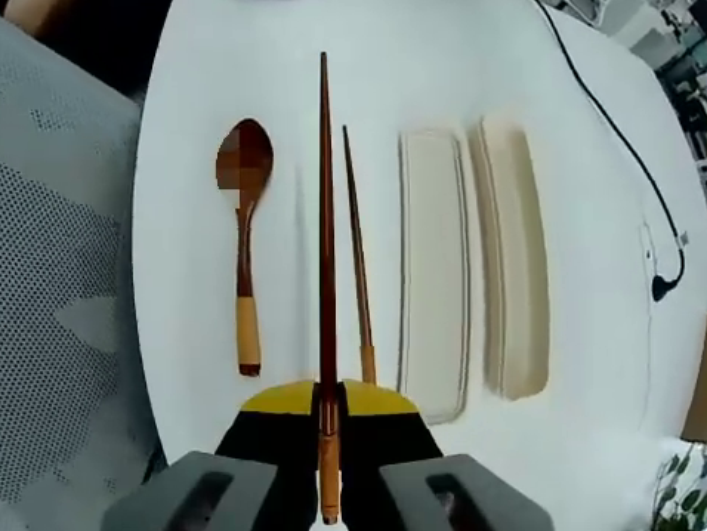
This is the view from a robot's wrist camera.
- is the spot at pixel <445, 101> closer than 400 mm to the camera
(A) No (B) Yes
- B
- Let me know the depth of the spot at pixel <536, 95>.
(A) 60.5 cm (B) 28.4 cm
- B
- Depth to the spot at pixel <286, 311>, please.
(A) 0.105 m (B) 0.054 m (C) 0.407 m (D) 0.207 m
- D
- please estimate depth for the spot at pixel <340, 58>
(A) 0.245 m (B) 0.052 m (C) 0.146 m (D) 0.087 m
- A
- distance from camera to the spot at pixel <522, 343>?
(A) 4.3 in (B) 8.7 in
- B
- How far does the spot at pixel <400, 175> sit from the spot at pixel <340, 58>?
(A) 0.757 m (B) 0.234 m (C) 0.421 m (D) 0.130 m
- D
